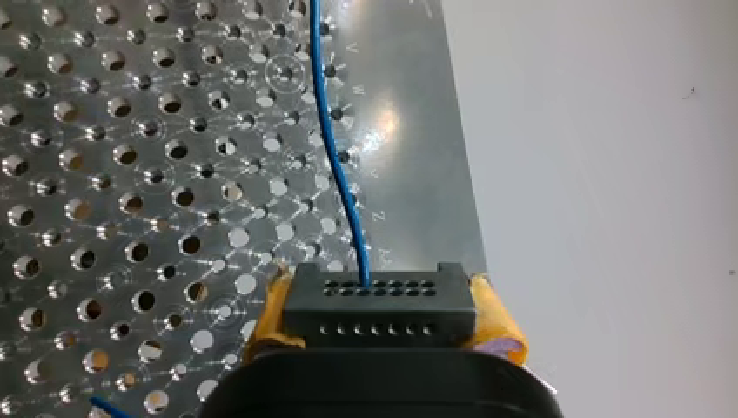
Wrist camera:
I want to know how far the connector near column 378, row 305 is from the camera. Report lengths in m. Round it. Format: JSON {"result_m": 0.11}
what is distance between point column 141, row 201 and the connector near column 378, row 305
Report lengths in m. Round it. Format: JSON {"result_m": 0.15}
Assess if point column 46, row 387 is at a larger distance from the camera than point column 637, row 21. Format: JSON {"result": false}
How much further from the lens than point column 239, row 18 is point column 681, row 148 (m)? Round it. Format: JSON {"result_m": 0.80}
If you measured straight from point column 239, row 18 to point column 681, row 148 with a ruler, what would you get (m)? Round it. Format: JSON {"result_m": 1.04}
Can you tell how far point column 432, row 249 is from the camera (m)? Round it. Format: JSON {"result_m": 0.24}
